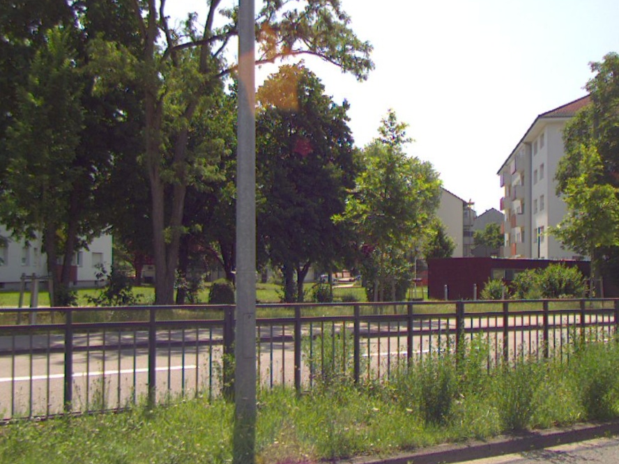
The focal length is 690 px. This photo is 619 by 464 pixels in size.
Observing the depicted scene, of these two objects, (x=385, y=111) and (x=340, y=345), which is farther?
(x=385, y=111)

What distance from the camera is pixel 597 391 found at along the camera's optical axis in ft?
21.1

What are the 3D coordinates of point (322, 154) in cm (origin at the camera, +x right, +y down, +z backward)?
(54, -324, -2997)

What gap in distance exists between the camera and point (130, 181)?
23.6 metres

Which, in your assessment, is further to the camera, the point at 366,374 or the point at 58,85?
the point at 58,85

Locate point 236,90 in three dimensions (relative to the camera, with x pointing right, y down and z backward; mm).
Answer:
(-597, -1114, -5664)

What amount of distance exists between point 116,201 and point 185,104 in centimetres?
580

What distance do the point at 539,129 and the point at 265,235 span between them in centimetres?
4344

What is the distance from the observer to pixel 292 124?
29853 millimetres

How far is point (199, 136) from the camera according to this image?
26.1 m

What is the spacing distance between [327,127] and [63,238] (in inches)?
477

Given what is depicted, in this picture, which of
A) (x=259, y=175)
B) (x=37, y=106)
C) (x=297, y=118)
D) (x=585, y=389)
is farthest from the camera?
(x=297, y=118)

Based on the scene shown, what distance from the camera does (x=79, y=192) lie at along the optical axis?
25.0m

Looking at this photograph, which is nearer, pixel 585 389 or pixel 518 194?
pixel 585 389

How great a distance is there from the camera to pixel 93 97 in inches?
894

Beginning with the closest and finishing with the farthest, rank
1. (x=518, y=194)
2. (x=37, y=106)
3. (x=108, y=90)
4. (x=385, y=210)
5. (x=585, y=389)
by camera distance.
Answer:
(x=585, y=389) < (x=37, y=106) < (x=385, y=210) < (x=108, y=90) < (x=518, y=194)

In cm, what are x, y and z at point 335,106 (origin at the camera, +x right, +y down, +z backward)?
(115, -527, -3017)

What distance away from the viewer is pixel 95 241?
58159 millimetres

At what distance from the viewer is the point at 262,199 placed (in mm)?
26174

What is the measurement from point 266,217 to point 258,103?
661 cm

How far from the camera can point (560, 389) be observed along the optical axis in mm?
6678

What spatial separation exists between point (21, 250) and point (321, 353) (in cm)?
4431

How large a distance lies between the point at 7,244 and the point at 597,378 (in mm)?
44281
